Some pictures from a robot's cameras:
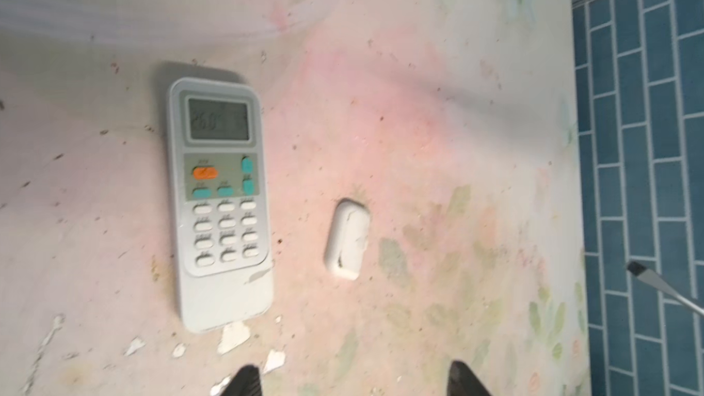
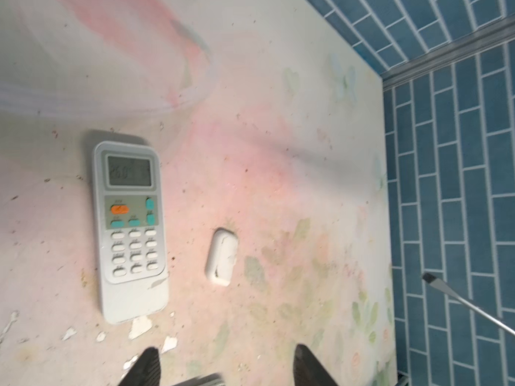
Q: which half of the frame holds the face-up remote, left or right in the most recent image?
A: left
